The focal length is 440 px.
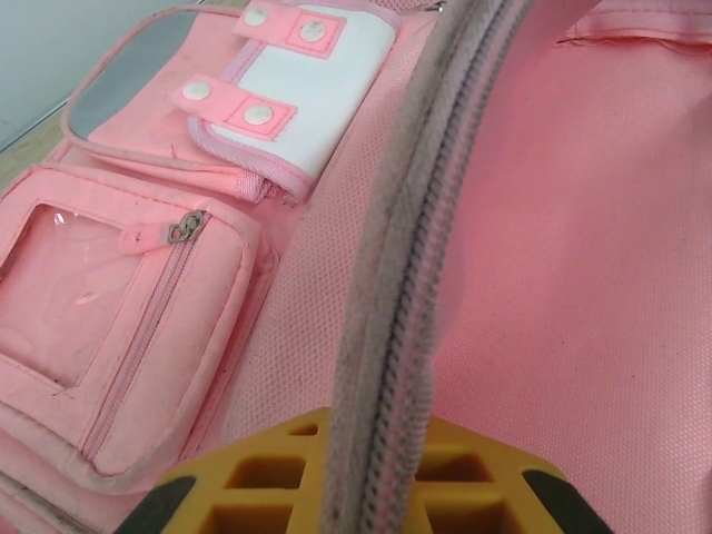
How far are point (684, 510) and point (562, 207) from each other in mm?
89

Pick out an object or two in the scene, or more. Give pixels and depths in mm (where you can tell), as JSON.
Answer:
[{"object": "grey zip", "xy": [389, 278]}, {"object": "bag", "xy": [556, 223], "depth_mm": 144}, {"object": "white flap pocket", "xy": [300, 78], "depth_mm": 196}, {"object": "window pocket", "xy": [67, 289]}]

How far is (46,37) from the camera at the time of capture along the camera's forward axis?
1.473 feet

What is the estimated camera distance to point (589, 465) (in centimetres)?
11.2

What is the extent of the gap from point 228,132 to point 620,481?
0.187 metres

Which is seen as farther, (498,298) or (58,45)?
(58,45)

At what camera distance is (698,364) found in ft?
0.373

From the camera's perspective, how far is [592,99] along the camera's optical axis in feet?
0.514

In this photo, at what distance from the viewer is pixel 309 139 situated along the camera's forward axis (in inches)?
7.10

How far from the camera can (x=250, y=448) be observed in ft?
0.239

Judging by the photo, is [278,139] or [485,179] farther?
[278,139]

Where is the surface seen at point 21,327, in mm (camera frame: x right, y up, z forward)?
(-148, -29, 193)

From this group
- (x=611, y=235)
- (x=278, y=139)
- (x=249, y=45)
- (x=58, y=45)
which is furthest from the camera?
(x=58, y=45)

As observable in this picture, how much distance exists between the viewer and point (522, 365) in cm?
12.8

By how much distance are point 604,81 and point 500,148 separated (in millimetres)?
47

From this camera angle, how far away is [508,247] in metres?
0.144

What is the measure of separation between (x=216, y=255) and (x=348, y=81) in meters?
0.094

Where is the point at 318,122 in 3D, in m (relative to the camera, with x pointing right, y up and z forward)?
(-0.014, 0.060, 0.183)
